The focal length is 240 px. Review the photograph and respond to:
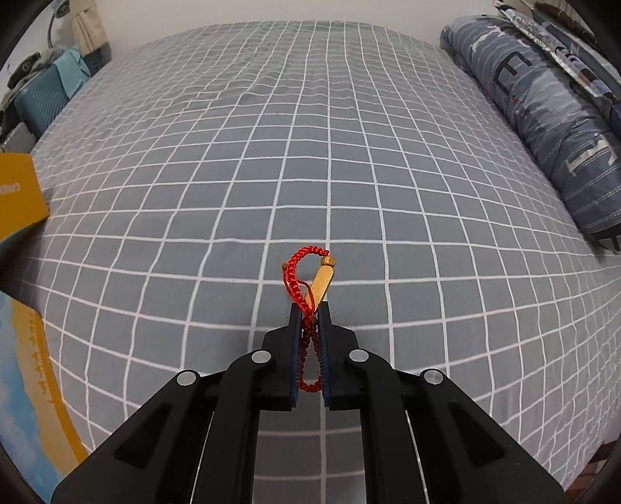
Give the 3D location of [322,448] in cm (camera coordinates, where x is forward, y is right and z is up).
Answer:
(11.9, 0.8, -12.9)

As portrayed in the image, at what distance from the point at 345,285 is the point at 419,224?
103 mm

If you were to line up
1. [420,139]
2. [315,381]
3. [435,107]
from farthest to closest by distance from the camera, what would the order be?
[435,107], [420,139], [315,381]

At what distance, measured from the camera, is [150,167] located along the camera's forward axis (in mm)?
241

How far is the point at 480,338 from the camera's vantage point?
0.526 feet

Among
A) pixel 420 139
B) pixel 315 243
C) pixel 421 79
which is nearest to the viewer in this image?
pixel 315 243

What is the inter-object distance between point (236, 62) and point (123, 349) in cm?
62.0

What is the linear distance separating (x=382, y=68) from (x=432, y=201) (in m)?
0.460

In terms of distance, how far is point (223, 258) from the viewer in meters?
0.186

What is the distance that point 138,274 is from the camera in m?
0.171

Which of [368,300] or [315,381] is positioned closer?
[315,381]

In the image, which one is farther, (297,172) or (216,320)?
(297,172)

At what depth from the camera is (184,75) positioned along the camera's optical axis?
407 millimetres

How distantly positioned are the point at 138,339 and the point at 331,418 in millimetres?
155

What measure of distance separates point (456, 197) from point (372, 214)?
0.123 m

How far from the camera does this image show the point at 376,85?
0.401 m

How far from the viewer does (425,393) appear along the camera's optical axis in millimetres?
60

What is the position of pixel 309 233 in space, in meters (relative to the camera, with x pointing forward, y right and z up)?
(0.203, -0.001, 0.016)

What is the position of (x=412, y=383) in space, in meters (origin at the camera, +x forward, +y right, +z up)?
(0.070, 0.036, -0.046)

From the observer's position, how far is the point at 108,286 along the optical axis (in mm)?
160

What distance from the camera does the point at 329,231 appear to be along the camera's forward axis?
20.6 cm

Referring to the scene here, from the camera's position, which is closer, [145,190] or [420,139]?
[145,190]

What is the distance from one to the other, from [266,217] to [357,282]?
0.318 ft
